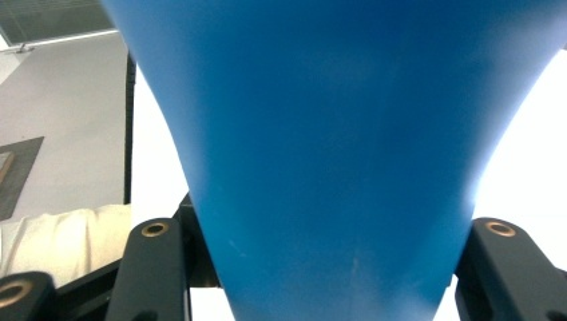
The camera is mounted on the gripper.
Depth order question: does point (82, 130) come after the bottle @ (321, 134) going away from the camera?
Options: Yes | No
Yes
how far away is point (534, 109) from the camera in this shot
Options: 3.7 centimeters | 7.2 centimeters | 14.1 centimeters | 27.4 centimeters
27.4 centimeters
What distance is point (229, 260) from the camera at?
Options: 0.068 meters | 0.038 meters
0.068 meters
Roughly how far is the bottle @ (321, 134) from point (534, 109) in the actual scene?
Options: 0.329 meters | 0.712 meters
0.329 meters
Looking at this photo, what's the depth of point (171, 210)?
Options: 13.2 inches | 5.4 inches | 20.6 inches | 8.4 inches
8.4 inches
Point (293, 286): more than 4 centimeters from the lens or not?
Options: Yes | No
Yes
